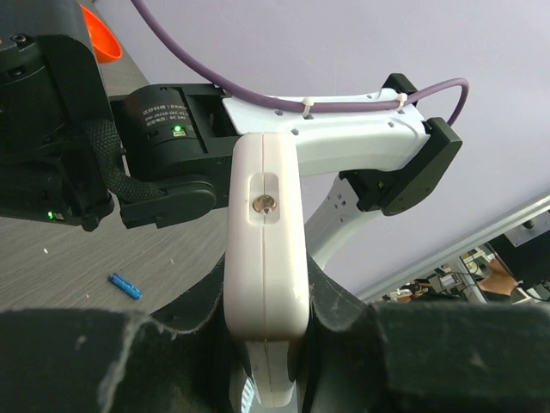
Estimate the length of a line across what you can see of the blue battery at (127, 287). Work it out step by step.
Physical size: about 4.3 cm
Opposite edges: (111, 275), (140, 297)
Size in pixels = sqrt((140 - 111)^2 + (297 - 275)^2) = 36 px
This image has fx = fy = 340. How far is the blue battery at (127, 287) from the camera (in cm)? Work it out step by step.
Depth = focal length * physical size / size in pixels = 340 * 4.3 / 36 = 40.6 cm
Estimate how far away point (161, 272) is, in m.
0.47
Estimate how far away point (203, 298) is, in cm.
8.3
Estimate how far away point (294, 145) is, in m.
0.09
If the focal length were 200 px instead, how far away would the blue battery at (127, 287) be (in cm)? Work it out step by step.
Depth = focal length * physical size / size in pixels = 200 * 4.3 / 36 = 23.9 cm
